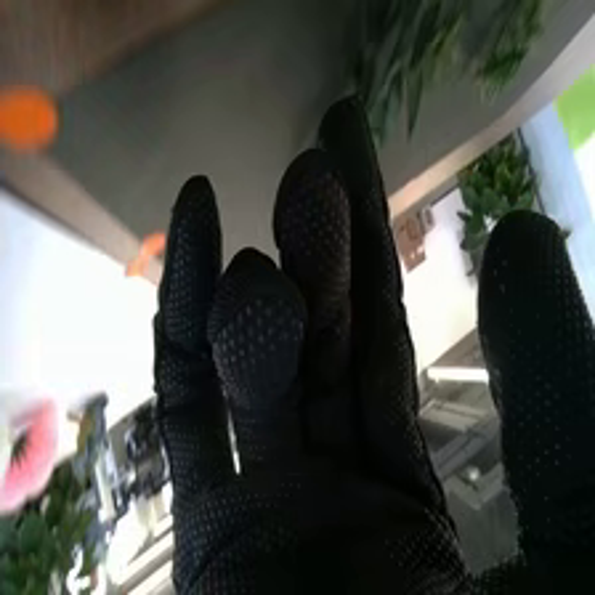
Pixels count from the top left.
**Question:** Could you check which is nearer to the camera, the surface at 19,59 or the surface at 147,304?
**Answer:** surface at 19,59

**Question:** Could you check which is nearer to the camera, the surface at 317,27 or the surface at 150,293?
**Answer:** surface at 317,27

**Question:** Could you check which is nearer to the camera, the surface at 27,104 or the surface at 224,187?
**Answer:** surface at 27,104

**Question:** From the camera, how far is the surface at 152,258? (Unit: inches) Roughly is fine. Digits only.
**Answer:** 7

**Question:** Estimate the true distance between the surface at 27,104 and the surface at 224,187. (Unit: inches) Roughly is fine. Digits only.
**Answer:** 3

